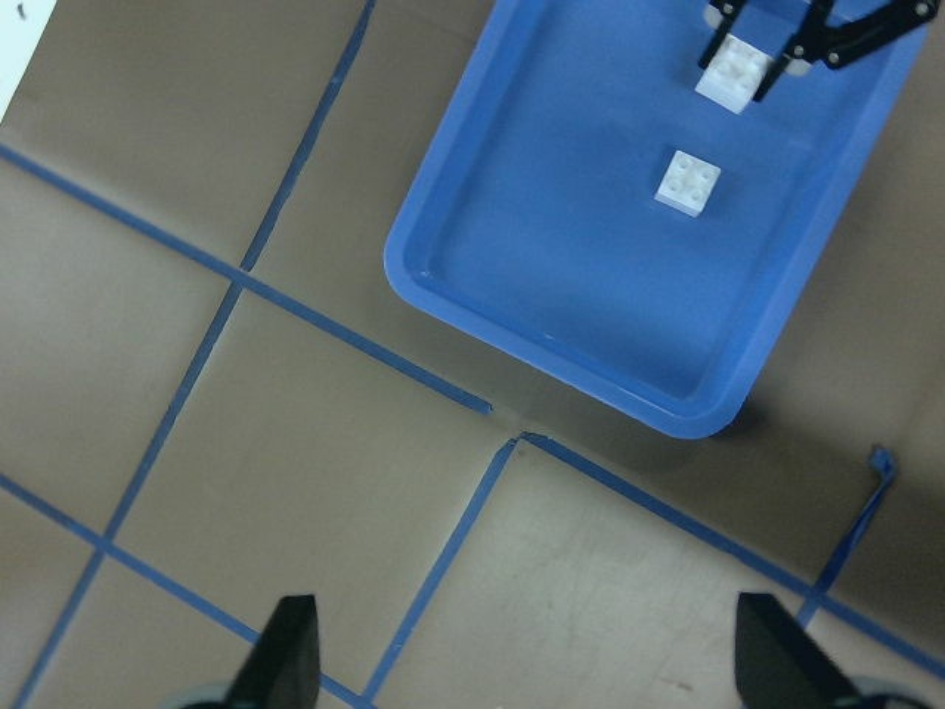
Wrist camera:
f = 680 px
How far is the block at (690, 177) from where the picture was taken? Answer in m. 0.467 m
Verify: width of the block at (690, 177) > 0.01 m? yes
